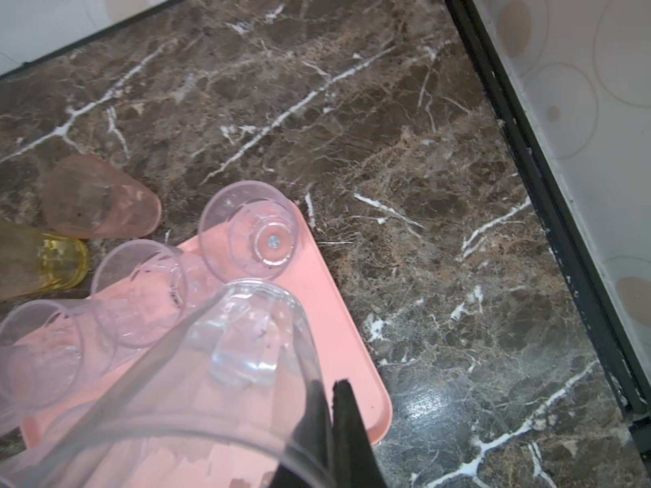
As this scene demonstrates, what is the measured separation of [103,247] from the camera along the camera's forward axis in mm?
337

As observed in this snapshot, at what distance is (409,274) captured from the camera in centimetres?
30.3

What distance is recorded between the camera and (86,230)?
10.42 inches

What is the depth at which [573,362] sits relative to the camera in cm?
28.3

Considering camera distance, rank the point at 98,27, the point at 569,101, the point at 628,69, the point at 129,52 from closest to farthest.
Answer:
the point at 628,69 < the point at 569,101 < the point at 129,52 < the point at 98,27

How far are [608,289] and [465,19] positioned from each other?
0.36 meters

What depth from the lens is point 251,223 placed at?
309mm

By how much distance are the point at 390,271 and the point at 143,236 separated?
0.30m

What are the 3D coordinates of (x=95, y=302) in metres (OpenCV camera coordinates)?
(-0.194, 0.046, 0.232)

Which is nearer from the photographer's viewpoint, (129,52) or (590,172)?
(590,172)

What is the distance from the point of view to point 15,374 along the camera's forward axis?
0.795 ft

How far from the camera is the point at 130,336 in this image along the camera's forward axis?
23.6 centimetres

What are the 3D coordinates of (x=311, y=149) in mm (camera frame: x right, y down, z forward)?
(-16, -105, 323)

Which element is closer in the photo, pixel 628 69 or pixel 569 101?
pixel 628 69

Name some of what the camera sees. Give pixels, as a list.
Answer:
- eighth glass [250, 334]

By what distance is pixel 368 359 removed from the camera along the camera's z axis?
291 mm

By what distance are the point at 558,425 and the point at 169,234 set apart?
467 mm

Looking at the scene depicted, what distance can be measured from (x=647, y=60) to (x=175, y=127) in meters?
0.47
